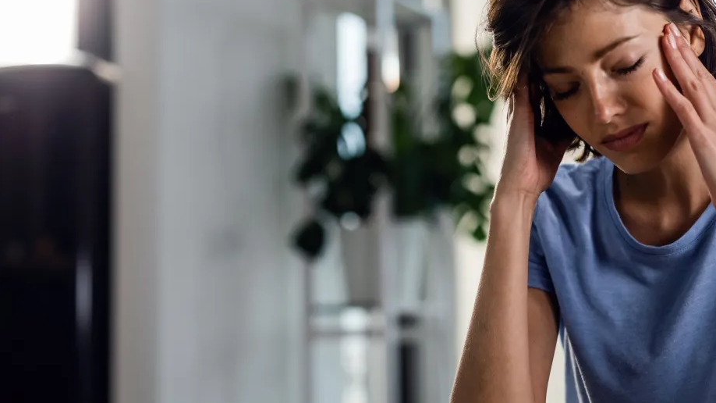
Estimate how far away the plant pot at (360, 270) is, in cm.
277.5
